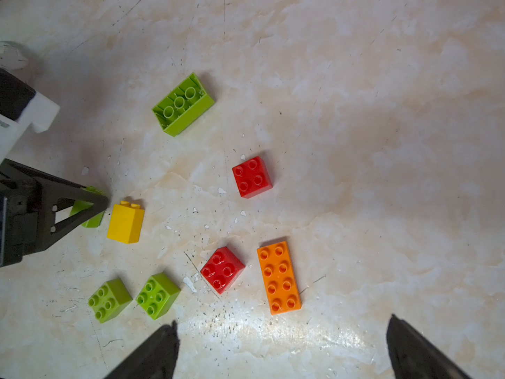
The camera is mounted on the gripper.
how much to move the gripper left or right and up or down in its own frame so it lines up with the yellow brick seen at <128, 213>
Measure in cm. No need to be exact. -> 18 centimetres to the left, 5 centimetres down
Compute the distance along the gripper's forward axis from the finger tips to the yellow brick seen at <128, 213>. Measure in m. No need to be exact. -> 0.18 metres
